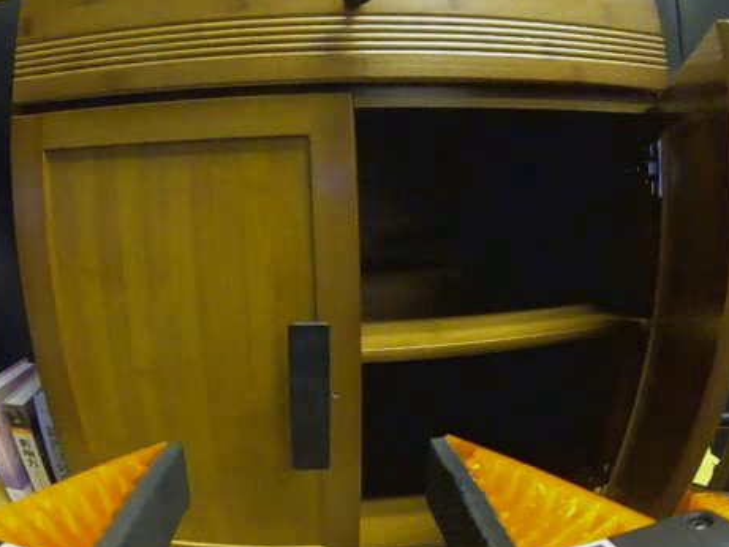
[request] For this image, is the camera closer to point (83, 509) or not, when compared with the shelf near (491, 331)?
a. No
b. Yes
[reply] b
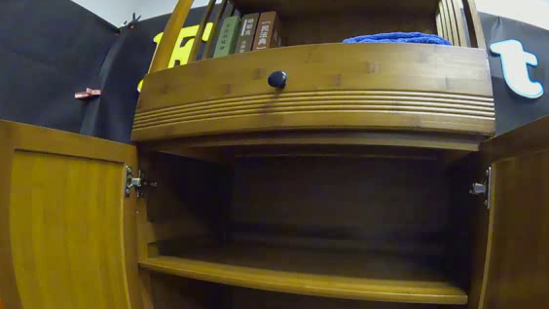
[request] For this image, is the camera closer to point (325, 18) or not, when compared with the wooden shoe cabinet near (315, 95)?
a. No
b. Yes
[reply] a
